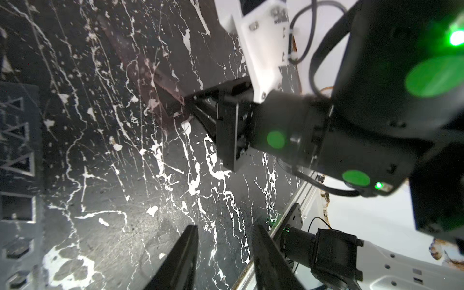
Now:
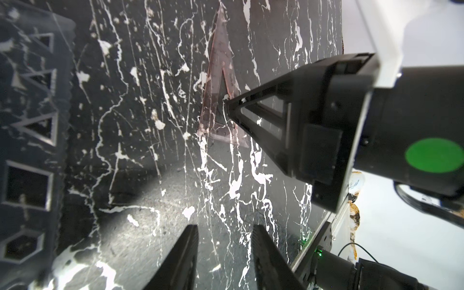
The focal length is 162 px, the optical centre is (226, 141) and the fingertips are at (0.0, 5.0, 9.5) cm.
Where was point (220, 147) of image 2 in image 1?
[175, 155]
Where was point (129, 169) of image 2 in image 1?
[96, 184]
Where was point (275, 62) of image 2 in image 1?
[221, 77]
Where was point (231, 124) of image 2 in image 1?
[183, 135]
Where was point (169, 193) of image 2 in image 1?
[132, 198]
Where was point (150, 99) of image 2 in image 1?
[107, 129]
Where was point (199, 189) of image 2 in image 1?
[160, 191]
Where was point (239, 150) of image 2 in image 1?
[194, 155]
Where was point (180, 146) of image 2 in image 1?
[138, 160]
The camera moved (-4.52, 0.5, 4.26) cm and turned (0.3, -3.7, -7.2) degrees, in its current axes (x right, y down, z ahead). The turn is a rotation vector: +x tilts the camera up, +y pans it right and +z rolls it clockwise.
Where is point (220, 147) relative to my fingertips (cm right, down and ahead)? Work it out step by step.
Same point in image 1: (175, 155)
Lens distortion: small
With the camera's turn undone = (175, 155) rotated by (-0.3, 3.7, 7.2) degrees = (185, 150)
Parallax in x = 185 − 220 = -35 px
Pixels from centre = 185 − 226 = -41 px
Depth = (focal length × move right − pixels from centre × move ahead) ÷ parallax = (162 × (-4.52) − (-41) × 4.26) ÷ (-35) = (-732.24 − (-174.66)) ÷ (-35) = -557.58 ÷ (-35) = 15.9 cm
Right of the camera = (x − centre x) × depth ÷ focal length = (220 − 226) × 15.9 ÷ 162 = -0.6 cm
Down from the camera = (y − centre y) × depth ÷ focal length = (147 − 141) × 15.9 ÷ 162 = 0.6 cm
From the fingertips = (right, down, depth) − fingertips = (-0.6, 0.6, 15.9) − (0.0, 5.0, 9.5) = (-0.6, -4.4, 6.4) cm
If I closed now, would that point be between the fingertips? no
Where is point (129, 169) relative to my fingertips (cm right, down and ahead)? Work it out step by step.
Same point in image 1: (96, 184)
Lens distortion: small
With the camera's turn undone = (96, 184) rotated by (-0.3, 3.7, 7.2) degrees = (108, 168)
Parallax in x = 108 − 129 = -21 px
Pixels from centre = 108 − 226 = -118 px
Depth = (focal length × move right − pixels from centre × move ahead) ÷ parallax = (162 × (-4.52) − (-118) × 4.26) ÷ (-21) = (-732.24 − (-502.68)) ÷ (-21) = -229.56 ÷ (-21) = 10.9 cm
Right of the camera = (x − centre x) × depth ÷ focal length = (129 − 226) × 10.9 ÷ 162 = -6.5 cm
Down from the camera = (y − centre y) × depth ÷ focal length = (169 − 141) × 10.9 ÷ 162 = 1.9 cm
From the fingertips = (right, down, depth) − fingertips = (-6.5, 1.9, 10.9) − (0.0, 5.0, 9.5) = (-6.5, -3.1, 1.4) cm
If I closed now, would that point be between the fingertips? no
